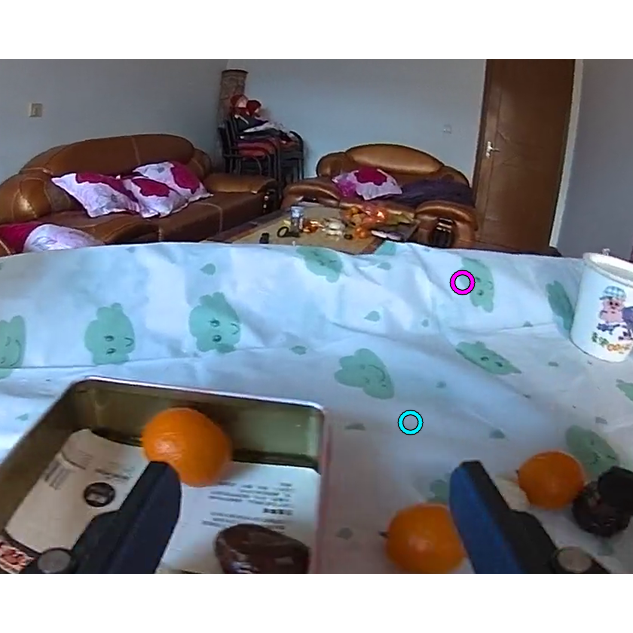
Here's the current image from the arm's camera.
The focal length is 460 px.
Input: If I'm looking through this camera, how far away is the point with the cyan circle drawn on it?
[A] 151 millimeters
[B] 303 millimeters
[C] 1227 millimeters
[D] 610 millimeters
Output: [B] 303 millimeters
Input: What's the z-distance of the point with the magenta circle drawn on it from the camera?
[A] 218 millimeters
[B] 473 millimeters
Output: [B] 473 millimeters
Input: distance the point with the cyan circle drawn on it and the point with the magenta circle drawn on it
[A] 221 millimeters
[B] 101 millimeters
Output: [A] 221 millimeters
